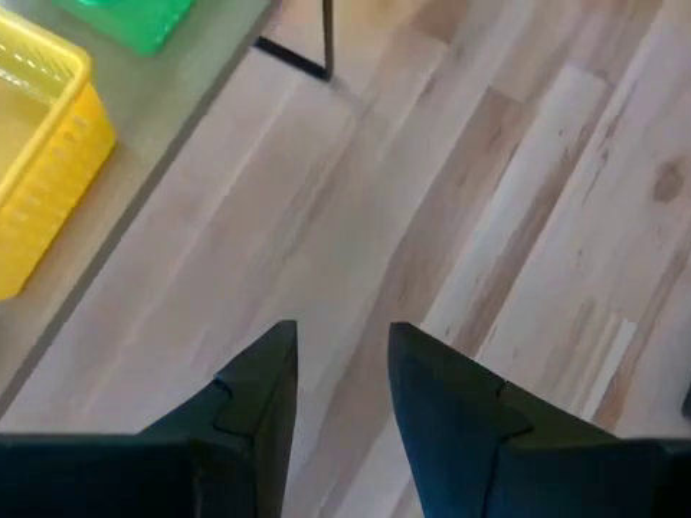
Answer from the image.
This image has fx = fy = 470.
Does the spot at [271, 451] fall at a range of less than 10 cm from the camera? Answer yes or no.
yes
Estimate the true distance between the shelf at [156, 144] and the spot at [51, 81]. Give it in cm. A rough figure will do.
Roughly 5 cm.
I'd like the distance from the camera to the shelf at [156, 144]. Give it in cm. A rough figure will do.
Depth: 21 cm.
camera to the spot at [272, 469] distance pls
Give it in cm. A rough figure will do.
It's roughly 7 cm from the lens.
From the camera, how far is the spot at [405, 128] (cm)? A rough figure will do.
The spot at [405, 128] sits about 38 cm away.
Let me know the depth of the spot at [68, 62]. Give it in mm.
The camera is 165 mm from the spot at [68, 62].
